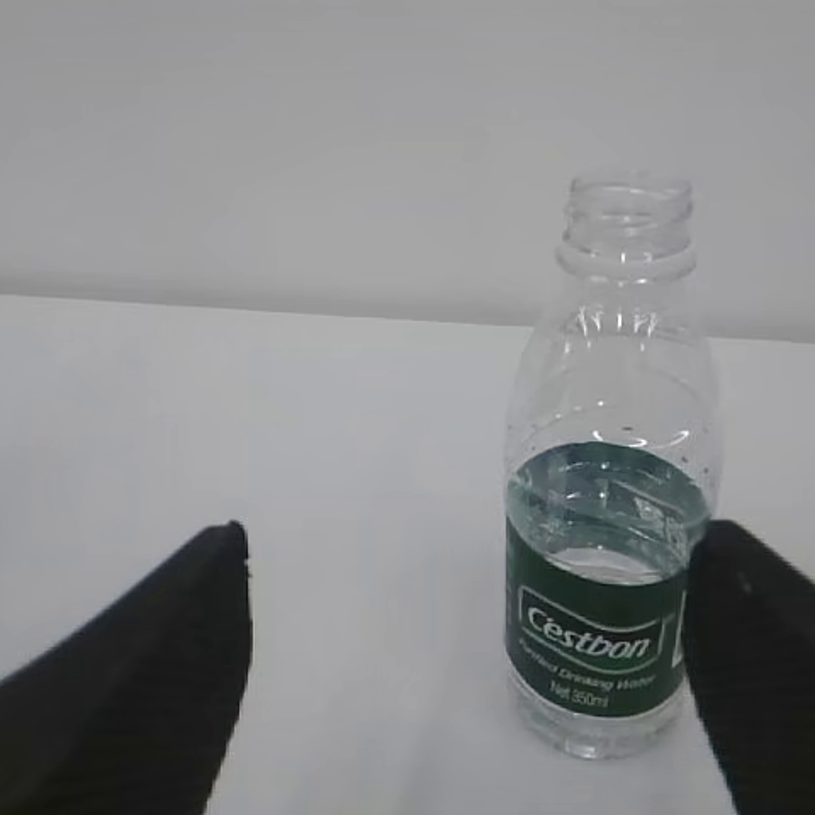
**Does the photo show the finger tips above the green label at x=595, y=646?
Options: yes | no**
yes

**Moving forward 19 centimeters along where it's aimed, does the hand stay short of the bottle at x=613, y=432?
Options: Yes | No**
No

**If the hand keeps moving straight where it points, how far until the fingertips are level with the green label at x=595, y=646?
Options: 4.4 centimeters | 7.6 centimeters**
7.6 centimeters

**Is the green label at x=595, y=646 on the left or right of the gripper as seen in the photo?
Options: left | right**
right

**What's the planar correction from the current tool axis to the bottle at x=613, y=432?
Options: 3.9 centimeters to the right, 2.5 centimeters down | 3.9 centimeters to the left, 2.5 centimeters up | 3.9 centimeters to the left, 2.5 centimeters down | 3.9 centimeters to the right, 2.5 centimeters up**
3.9 centimeters to the right, 2.5 centimeters down

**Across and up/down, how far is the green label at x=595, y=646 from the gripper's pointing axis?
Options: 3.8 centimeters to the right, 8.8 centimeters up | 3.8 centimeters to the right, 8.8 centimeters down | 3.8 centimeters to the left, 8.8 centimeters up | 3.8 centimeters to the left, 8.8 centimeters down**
3.8 centimeters to the right, 8.8 centimeters down

